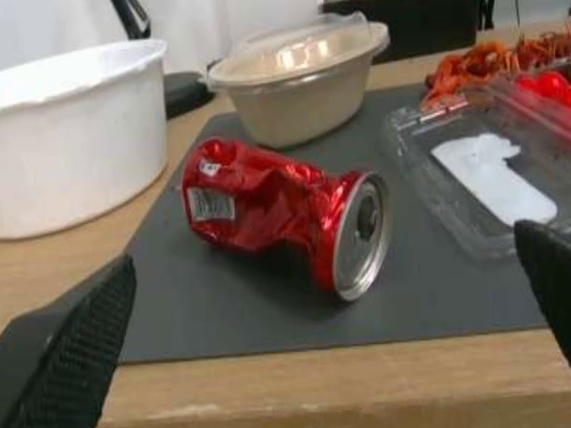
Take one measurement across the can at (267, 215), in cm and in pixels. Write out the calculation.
True size ≈ 13.2 cm
Edges: (182, 196), (390, 244)
Apparent size = sqrt((390 - 182)^2 + (244 - 196)^2) = 213 px
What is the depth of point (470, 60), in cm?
48.0
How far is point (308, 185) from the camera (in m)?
0.234
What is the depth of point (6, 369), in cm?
7.8
